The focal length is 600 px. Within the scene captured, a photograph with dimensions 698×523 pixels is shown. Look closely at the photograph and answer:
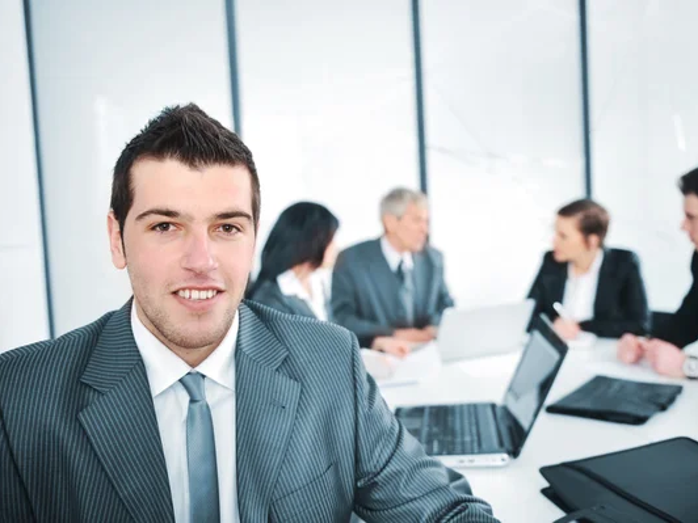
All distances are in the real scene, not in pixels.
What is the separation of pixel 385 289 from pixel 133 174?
257cm

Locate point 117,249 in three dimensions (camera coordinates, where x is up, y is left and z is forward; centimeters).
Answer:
(2, 45, 117)

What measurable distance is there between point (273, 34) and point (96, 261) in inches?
85.0

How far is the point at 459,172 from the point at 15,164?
322 centimetres

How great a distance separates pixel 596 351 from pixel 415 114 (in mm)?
2757

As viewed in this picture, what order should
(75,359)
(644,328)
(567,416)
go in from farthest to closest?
1. (644,328)
2. (567,416)
3. (75,359)

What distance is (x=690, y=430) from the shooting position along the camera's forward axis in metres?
1.62

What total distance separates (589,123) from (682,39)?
1.04m

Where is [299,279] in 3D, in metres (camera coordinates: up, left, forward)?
(-0.09, 0.23, 2.82)

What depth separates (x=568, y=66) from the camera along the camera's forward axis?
16.4 feet

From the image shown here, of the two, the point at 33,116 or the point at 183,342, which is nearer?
the point at 183,342

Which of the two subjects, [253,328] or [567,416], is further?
[567,416]

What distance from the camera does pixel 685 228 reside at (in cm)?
250

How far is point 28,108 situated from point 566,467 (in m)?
4.03

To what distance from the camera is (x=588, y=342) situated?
272 cm

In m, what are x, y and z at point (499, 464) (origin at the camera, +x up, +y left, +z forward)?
(-0.50, -0.37, 1.45)

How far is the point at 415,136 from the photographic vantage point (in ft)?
15.8

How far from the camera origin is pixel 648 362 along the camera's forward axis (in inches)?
92.0

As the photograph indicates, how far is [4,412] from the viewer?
1.02m

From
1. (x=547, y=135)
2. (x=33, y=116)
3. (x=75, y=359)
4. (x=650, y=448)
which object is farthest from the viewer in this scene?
(x=547, y=135)

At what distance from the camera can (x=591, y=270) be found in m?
3.42

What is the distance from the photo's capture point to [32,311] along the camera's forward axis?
3.89 m
